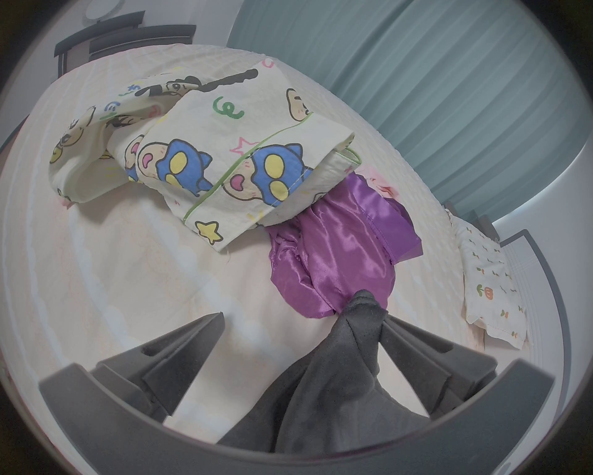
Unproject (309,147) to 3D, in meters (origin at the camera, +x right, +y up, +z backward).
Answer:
(0.009, 0.056, -0.092)

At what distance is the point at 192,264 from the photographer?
11.4 cm

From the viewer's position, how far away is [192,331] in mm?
62

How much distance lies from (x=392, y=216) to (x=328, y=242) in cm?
8.0

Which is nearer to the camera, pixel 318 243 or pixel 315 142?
pixel 315 142

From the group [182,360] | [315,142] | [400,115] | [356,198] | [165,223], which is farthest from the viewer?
[400,115]

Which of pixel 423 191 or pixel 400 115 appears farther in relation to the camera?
pixel 400 115

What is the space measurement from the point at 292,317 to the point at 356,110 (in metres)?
1.439

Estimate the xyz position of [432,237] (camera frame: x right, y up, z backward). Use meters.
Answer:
(0.410, 0.001, -0.388)

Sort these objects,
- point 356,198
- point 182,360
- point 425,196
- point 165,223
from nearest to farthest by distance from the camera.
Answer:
point 182,360, point 165,223, point 356,198, point 425,196

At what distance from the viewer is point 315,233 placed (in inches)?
5.12

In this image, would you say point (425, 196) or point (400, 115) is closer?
point (425, 196)

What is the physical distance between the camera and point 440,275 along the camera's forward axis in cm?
31.3

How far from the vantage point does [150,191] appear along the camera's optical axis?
11.7 centimetres

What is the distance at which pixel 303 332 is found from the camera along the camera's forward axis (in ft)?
0.422

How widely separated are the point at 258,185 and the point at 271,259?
7.1 centimetres

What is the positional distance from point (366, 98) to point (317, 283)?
1407 millimetres

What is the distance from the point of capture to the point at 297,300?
0.128m

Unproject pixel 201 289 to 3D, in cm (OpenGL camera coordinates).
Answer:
(-7.2, -4.0, -10.9)

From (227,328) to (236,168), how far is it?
112 millimetres

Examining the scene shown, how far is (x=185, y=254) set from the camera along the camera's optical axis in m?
0.114

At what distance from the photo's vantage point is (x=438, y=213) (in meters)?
0.574

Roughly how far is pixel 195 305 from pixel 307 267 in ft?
0.303
